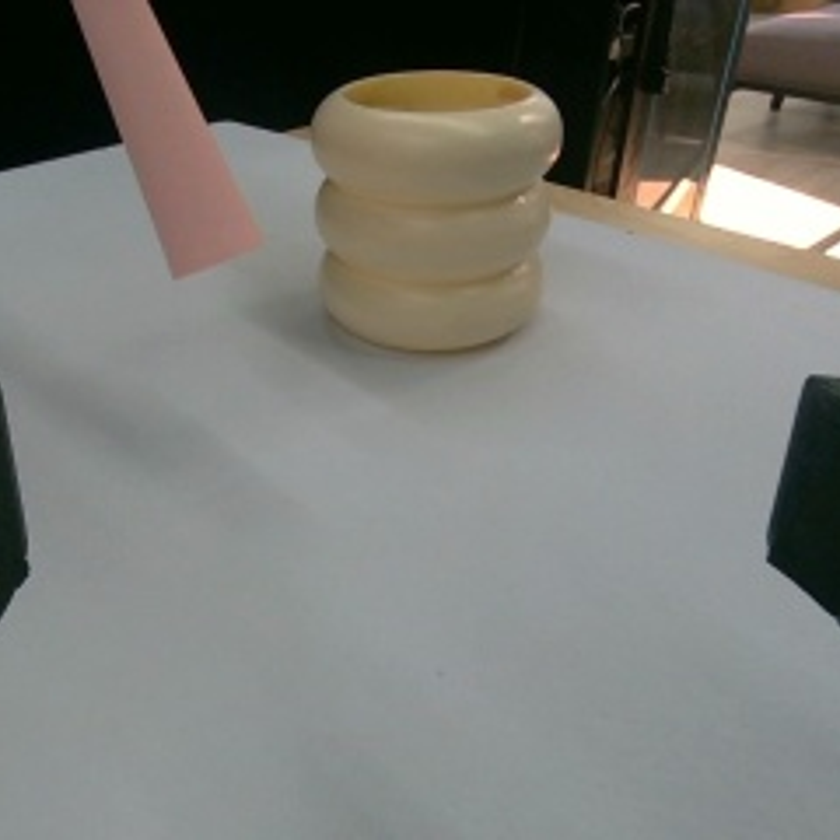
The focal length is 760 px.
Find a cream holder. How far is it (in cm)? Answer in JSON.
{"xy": [432, 138], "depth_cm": 27.8}
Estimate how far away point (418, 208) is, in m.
0.297
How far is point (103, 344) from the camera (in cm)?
35.0
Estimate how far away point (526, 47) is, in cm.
133.7
